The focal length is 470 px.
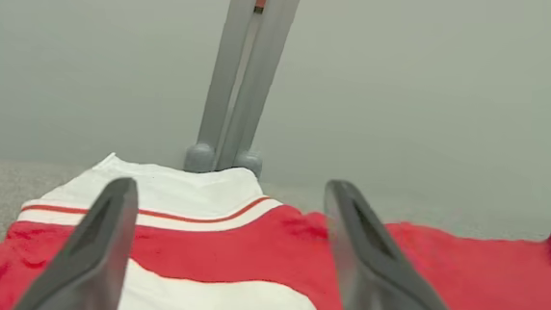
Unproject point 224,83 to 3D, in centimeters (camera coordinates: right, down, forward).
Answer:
(-6.6, -9.3, 61.0)

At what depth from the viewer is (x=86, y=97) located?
1.849 ft

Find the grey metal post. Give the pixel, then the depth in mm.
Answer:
(264, 79), 617 mm

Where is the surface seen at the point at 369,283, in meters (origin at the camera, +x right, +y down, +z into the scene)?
(0.016, 0.023, 0.084)

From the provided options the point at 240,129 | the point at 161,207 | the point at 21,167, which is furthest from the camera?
the point at 240,129

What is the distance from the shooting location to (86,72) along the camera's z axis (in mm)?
547

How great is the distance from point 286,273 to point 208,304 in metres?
0.054

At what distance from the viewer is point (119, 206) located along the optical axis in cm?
9.2

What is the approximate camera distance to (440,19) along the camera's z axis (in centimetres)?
64.2

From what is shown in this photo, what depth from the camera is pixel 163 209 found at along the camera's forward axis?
27.2 cm

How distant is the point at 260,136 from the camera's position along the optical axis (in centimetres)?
65.9

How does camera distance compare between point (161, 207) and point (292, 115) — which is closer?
point (161, 207)

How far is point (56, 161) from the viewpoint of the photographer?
1.940 feet

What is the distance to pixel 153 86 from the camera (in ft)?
1.911

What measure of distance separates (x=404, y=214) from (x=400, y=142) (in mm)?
362

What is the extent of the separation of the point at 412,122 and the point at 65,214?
581 millimetres

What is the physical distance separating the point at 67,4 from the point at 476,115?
0.594 metres

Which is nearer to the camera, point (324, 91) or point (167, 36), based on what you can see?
point (167, 36)
